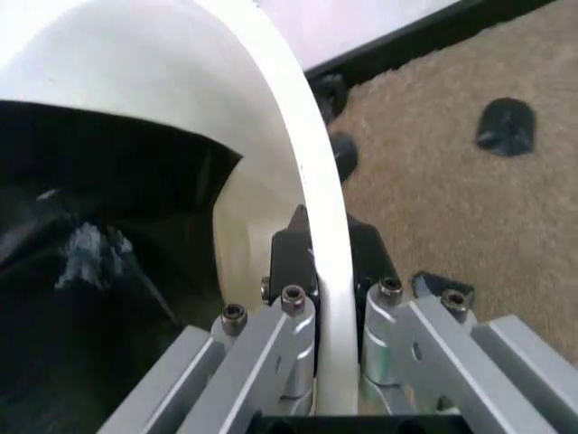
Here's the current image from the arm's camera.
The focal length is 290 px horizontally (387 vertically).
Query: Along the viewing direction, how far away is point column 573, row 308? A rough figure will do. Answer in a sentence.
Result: Seen from the camera, point column 573, row 308 lies at a depth of 31 cm.
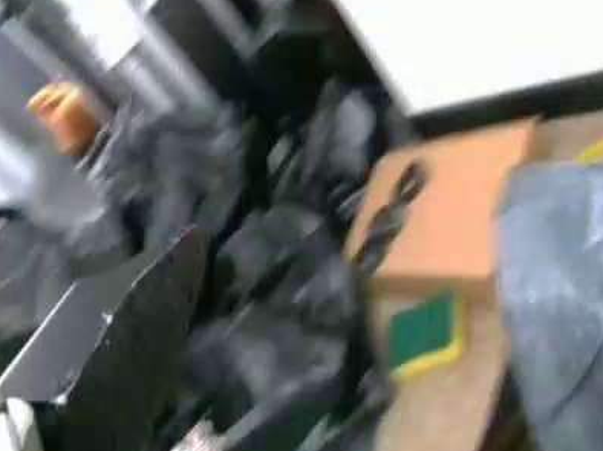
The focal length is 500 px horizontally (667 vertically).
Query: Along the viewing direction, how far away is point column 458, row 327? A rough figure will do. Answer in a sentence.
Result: Seen from the camera, point column 458, row 327 lies at a depth of 60 cm.
